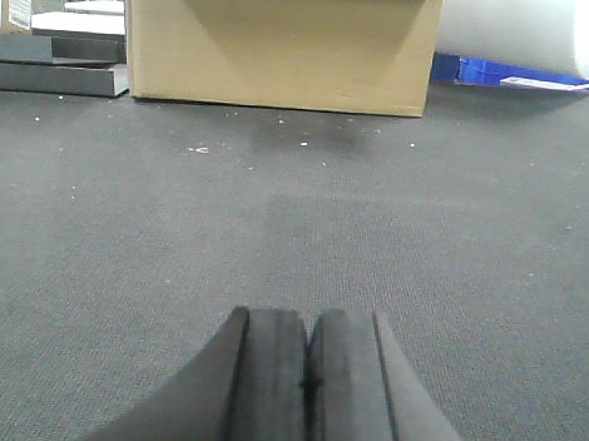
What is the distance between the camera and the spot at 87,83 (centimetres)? 87.9 centimetres
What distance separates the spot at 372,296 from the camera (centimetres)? 43.0 centimetres
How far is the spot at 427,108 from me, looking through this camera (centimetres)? 100.4 centimetres
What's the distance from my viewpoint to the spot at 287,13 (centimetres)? 86.2 centimetres
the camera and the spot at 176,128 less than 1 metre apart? Yes
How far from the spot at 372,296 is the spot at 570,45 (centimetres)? 76.9 centimetres
